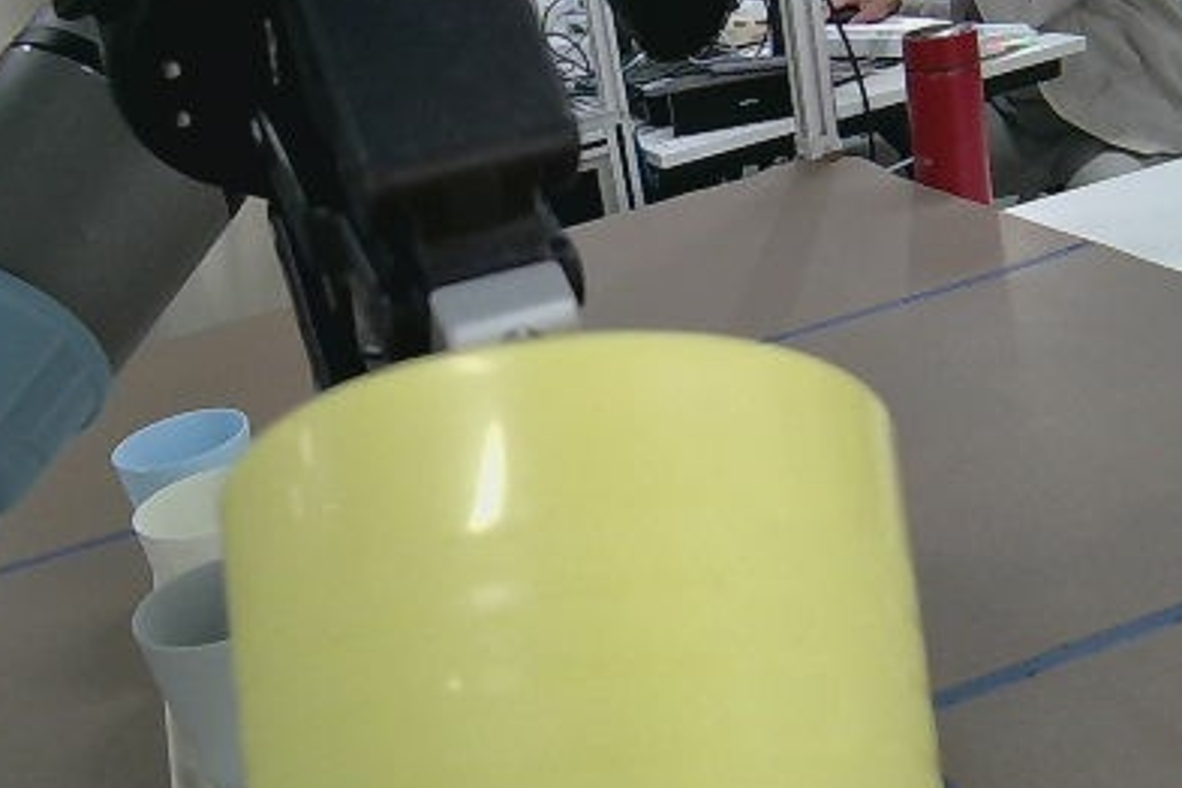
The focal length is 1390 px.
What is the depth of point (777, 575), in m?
0.117
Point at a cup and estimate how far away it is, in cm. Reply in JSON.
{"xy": [594, 747], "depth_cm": 10.8}
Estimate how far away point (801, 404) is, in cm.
12.3
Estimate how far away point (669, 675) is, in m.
0.111
